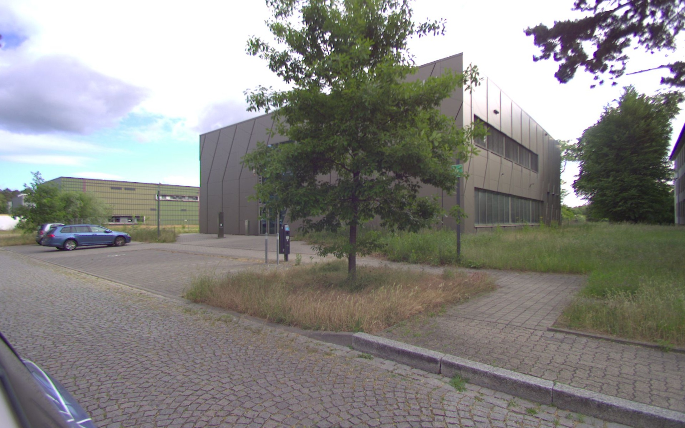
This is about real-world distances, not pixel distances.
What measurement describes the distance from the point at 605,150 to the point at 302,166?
4537 centimetres

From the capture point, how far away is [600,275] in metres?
7.66

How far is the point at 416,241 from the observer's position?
13.3m

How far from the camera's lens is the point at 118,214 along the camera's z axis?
259 ft

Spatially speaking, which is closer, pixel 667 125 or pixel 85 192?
pixel 667 125

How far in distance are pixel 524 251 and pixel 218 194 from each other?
1126 inches

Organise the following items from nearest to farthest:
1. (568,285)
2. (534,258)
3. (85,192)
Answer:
(568,285), (534,258), (85,192)

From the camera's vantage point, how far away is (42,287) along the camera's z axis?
8540 millimetres

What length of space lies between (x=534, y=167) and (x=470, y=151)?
101ft

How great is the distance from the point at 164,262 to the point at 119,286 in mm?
5142

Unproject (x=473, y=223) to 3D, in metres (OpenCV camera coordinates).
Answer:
(7.52, 0.59, 19.56)

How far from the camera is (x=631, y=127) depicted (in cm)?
3900

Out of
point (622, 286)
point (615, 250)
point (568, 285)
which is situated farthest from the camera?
point (615, 250)

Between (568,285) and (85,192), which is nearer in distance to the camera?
(568,285)

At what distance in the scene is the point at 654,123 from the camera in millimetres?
38073

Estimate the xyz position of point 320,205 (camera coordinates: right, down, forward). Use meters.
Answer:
(-0.31, -0.12, 6.67)

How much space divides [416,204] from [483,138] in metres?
2.03

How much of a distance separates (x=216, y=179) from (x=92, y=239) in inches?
555

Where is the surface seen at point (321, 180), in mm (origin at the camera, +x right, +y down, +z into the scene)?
(-343, -672, 7594)

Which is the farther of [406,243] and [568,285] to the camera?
[406,243]

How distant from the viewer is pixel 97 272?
39.6ft

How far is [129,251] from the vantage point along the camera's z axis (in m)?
19.4

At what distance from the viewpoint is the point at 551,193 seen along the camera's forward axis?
36557mm
